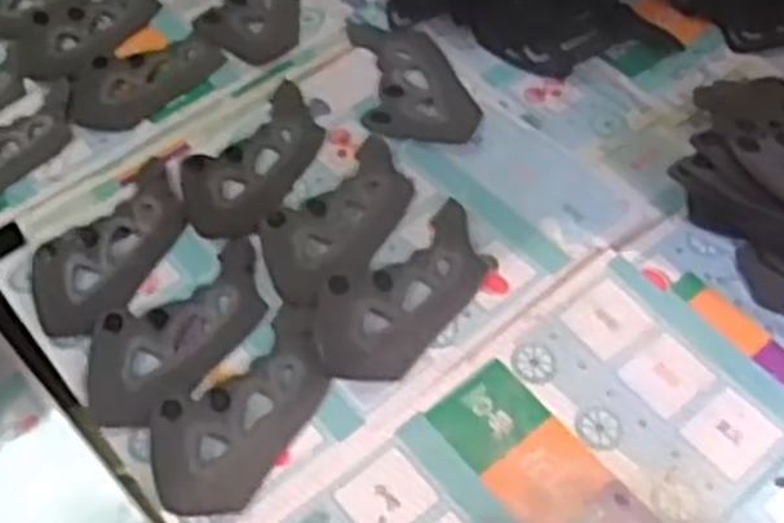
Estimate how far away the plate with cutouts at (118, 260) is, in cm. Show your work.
Opposite edges: (36, 312), (182, 201)
Actual size ~ 18.1 cm
Apparent size = sqrt((182 - 36)**2 + (312 - 201)**2) = 183 px
Focal length ~ 1020 px
Distance from the camera = focal length * actual size / apparent size = 1020 * 18.1 / 183 = 100.9 cm
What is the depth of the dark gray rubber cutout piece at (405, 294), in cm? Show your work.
Opposite edges: (325, 368), (488, 259)
Actual size ~ 18.4 cm
Apparent size = sqrt((488 - 325)**2 + (368 - 259)**2) = 196 px
Distance from the camera = focal length * actual size / apparent size = 1020 * 18.4 / 196 = 95.8 cm
